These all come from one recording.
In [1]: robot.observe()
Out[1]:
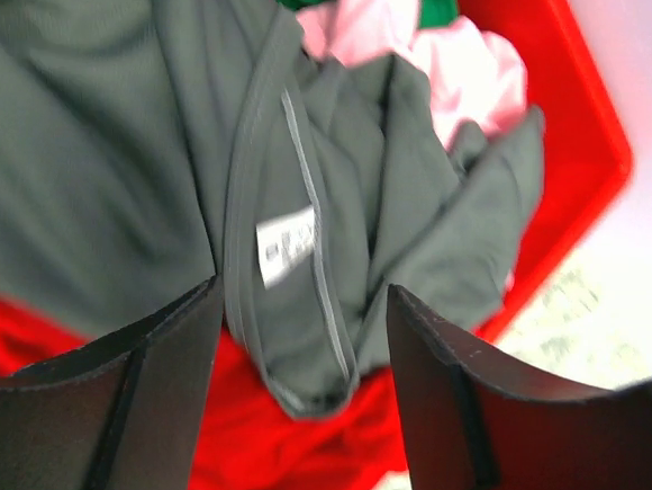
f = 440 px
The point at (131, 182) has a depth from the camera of 16.9 cm.
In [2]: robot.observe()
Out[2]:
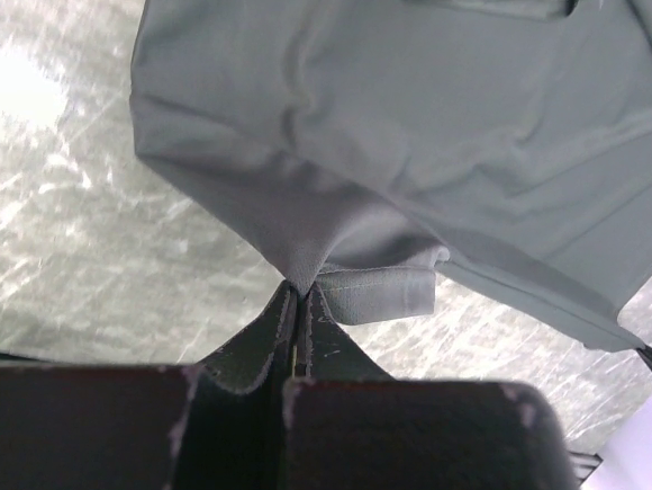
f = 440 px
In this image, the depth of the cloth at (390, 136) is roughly 28.3 cm.
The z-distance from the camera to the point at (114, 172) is 23.1 cm.
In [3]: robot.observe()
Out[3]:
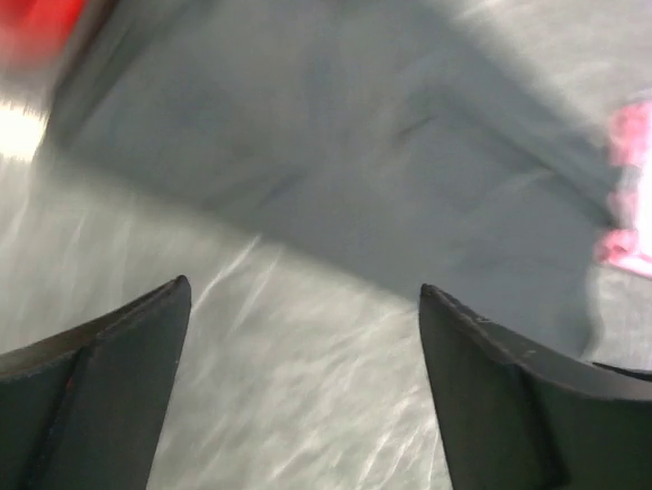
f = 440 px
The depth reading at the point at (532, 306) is 47.2 cm.
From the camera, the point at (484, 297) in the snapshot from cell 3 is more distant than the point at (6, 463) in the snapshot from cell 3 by 35.6 cm.
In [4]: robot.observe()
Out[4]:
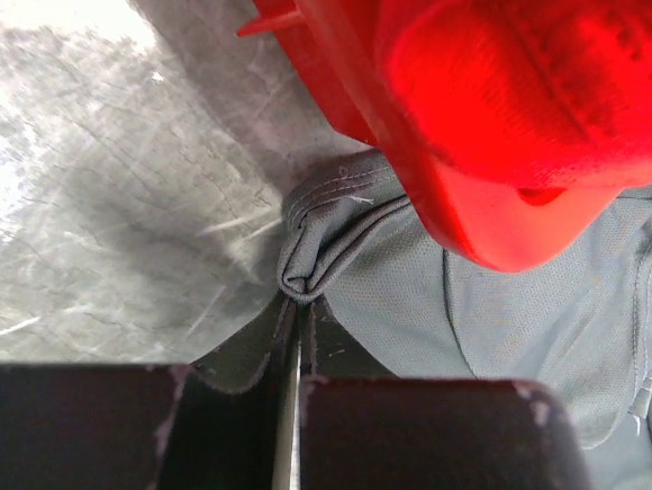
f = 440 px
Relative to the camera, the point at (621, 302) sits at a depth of 23.1 cm.
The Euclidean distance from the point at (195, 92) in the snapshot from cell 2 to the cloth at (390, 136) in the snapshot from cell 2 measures 12.3 cm.
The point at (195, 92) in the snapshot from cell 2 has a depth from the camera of 22.6 cm.
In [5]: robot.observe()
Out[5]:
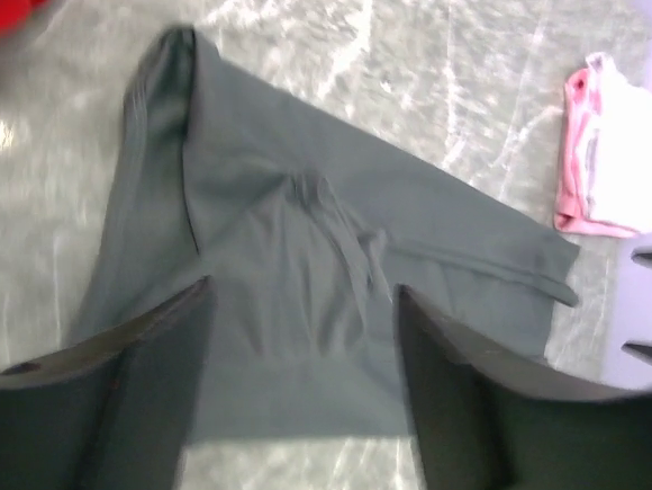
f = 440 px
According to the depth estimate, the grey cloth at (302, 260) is 32.8 cm from the camera.
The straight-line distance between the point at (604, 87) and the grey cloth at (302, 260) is 48.4 cm.
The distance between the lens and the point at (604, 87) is 55.4 cm.
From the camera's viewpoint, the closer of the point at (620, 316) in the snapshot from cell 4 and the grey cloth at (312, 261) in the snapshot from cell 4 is the grey cloth at (312, 261) in the snapshot from cell 4.
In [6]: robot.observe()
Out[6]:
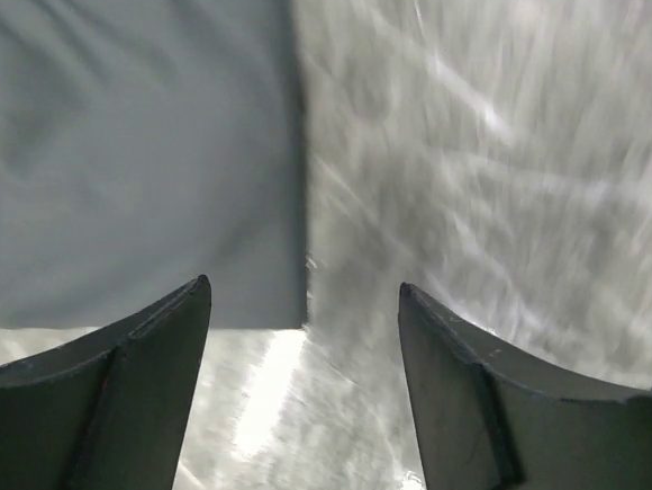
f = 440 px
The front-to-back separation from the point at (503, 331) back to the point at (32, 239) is 4.6 cm.
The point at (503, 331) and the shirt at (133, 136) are 23.5 cm apart.
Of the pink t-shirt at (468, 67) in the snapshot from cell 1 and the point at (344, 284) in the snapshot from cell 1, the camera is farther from the pink t-shirt at (468, 67) in the snapshot from cell 1.
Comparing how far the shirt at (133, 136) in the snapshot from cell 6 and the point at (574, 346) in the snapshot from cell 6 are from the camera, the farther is the shirt at (133, 136) in the snapshot from cell 6.
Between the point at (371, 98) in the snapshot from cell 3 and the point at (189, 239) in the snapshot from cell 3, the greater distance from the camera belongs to the point at (371, 98) in the snapshot from cell 3.
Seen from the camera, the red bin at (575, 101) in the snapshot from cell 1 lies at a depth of 27.8 cm.
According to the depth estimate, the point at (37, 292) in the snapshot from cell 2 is 24.6 cm from the camera.
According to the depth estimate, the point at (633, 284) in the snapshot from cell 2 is 49.7 cm from the camera.
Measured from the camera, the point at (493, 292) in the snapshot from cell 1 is 24.9 cm away.
